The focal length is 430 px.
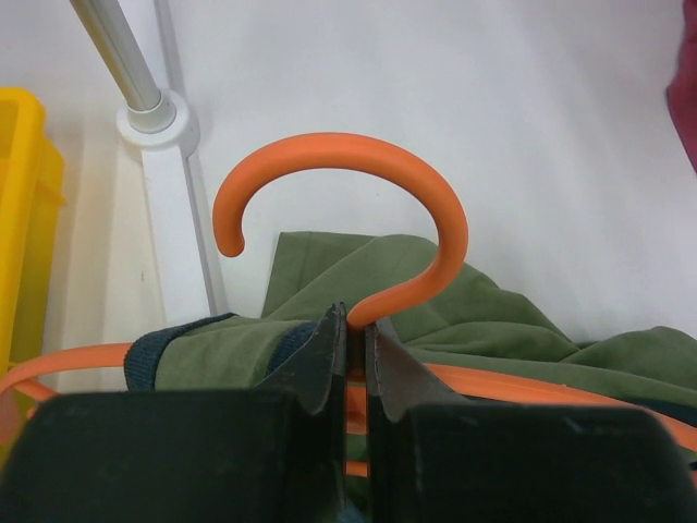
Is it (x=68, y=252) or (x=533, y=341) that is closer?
(x=533, y=341)

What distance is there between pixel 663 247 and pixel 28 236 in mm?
474

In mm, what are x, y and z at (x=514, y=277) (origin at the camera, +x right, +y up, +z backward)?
(124, -12, -329)

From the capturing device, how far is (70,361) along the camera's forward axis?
0.578 feet

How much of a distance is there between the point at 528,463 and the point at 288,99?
384 mm

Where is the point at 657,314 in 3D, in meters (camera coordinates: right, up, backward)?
(0.235, -0.040, -0.325)

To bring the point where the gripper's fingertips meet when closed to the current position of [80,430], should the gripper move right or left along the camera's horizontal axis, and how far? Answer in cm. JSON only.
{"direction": "left", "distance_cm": 2.2}

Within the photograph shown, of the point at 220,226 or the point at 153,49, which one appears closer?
the point at 220,226

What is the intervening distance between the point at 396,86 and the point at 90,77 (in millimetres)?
270

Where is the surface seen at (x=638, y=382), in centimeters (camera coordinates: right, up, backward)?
(15.1, -6.4, -22.4)

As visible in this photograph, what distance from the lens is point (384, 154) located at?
0.271 feet

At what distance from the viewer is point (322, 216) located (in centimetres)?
33.6

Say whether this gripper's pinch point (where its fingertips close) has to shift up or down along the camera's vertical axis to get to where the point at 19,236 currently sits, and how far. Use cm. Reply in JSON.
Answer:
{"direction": "up", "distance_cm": 3.4}

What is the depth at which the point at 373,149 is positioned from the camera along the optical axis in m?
0.082

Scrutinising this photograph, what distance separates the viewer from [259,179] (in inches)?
3.45

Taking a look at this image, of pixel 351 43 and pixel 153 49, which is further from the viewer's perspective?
pixel 351 43

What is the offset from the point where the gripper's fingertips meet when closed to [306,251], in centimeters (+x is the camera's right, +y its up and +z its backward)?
(-3.6, 2.7, -16.9)

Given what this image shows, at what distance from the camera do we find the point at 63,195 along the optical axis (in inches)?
12.93

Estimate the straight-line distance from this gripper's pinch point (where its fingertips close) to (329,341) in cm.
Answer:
4.2

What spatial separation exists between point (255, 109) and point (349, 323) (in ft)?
0.974

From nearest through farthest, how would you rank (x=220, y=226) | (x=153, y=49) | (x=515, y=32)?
1. (x=220, y=226)
2. (x=153, y=49)
3. (x=515, y=32)

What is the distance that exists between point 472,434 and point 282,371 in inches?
2.46

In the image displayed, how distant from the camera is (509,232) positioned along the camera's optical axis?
0.342 meters

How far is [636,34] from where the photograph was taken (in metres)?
0.430

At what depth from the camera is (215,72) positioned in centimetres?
37.9

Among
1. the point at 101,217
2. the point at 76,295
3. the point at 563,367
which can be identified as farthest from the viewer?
the point at 101,217

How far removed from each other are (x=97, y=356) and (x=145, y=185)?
0.202 metres
